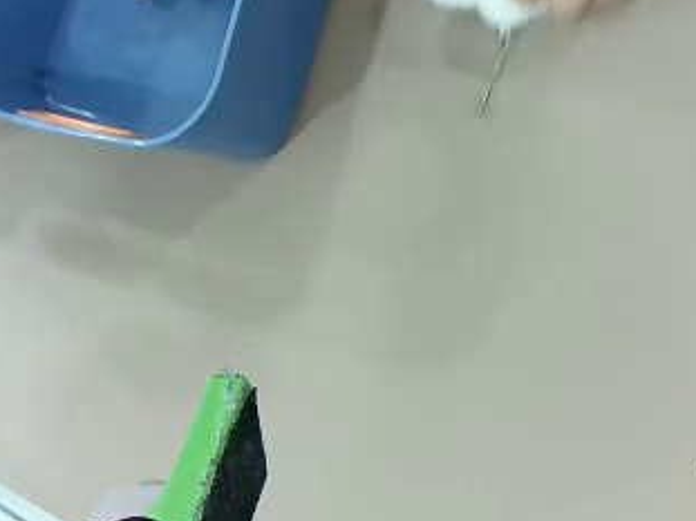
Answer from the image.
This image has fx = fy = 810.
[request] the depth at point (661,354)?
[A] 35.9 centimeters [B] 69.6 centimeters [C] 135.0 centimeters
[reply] [A] 35.9 centimeters
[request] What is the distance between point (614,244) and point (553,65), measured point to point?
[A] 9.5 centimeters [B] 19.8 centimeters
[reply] [A] 9.5 centimeters
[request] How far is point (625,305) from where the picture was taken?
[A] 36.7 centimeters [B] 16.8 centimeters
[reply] [A] 36.7 centimeters
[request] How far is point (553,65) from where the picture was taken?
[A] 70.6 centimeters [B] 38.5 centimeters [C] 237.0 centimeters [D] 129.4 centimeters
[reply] [B] 38.5 centimeters
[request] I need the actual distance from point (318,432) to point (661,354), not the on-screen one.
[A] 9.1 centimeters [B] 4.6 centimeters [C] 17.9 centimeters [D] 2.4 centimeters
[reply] [C] 17.9 centimeters
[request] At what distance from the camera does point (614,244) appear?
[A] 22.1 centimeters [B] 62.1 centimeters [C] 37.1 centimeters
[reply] [C] 37.1 centimeters
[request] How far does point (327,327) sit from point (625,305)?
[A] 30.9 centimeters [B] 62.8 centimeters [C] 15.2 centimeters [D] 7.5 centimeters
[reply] [C] 15.2 centimeters
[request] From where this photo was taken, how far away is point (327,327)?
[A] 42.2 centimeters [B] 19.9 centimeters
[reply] [A] 42.2 centimeters
